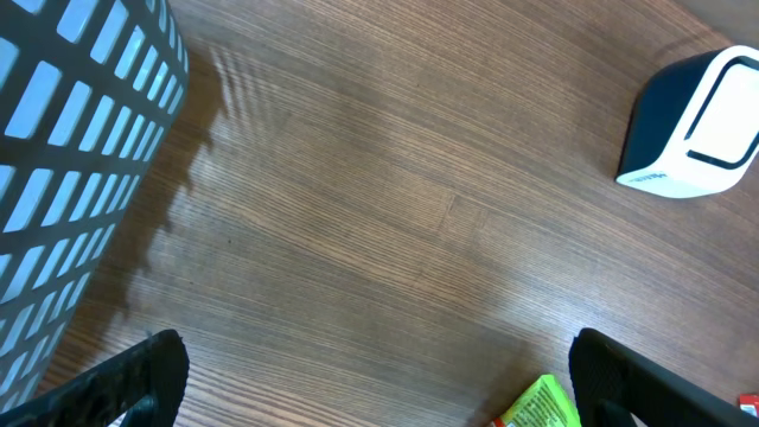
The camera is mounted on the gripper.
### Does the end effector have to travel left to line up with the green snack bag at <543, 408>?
no

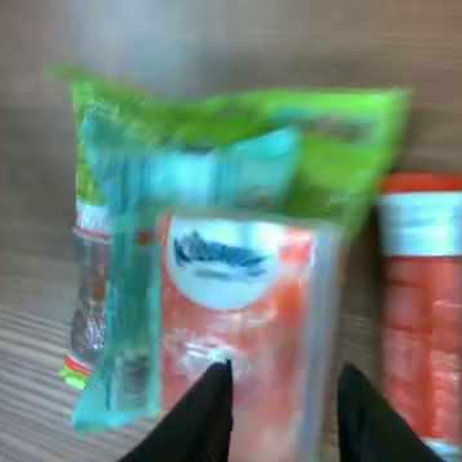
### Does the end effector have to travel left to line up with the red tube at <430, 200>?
no

